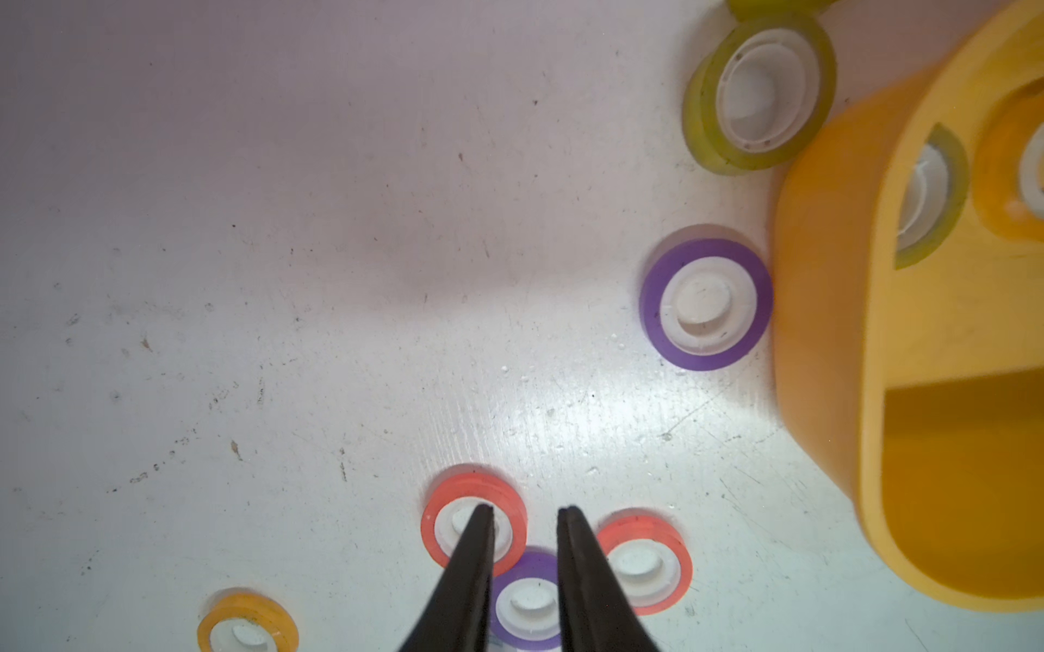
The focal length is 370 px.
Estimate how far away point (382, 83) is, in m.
0.146
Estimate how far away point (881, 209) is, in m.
0.091
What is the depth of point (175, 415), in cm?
18.5
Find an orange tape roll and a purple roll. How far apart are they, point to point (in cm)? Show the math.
Orange tape roll: at (650, 562), depth ≈ 19.1 cm
Purple roll: at (697, 347), depth ≈ 15.9 cm
Gap across the image ≈ 10.8 cm
Depth gap = 19.1 − 15.9 = 3.2 cm
Distance = √(gap across the image² + depth gap²) = √(10.8² + 3.2²) = 11.3 cm
